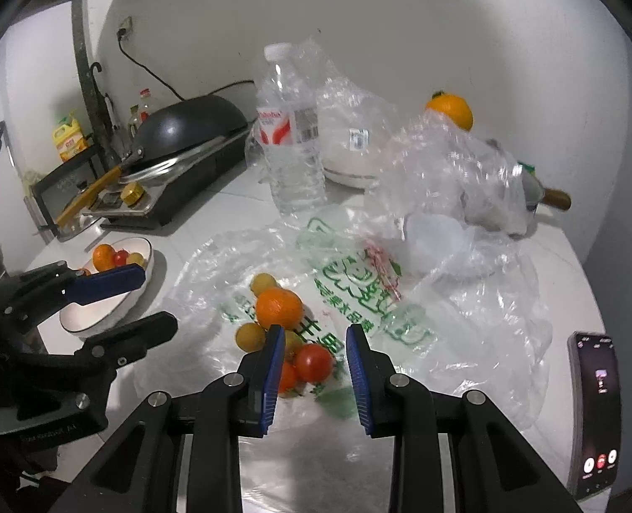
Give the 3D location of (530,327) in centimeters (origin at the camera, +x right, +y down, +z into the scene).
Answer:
(15.5, 4.9, 13.2)

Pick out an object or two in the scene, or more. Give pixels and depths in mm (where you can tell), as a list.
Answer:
- water bottle (291, 157)
- phone (595, 408)
- orange (450, 111): 359 mm
- mandarin (279, 308): 192 mm
- red tomato (313, 362): 164 mm
- cooker (205, 172): 447 mm

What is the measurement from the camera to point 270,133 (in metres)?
0.259

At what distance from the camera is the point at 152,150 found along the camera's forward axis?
41.5 cm

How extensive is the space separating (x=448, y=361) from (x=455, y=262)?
0.262 ft

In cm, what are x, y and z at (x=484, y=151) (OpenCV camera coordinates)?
(13.5, -8.6, 16.3)

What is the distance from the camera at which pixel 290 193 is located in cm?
31.0

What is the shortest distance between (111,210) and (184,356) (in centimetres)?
34.2

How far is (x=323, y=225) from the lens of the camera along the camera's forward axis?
0.254 metres

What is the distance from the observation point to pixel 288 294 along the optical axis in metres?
0.203

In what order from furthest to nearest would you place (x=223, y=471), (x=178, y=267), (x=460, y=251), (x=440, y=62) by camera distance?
(x=440, y=62) → (x=178, y=267) → (x=460, y=251) → (x=223, y=471)

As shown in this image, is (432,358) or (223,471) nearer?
(223,471)

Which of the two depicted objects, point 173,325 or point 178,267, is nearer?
point 173,325

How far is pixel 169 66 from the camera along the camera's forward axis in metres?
0.559

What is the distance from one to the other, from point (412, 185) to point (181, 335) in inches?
9.83

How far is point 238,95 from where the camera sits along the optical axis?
583 millimetres

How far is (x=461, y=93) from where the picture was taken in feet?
1.323

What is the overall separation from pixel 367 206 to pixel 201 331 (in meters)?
0.194
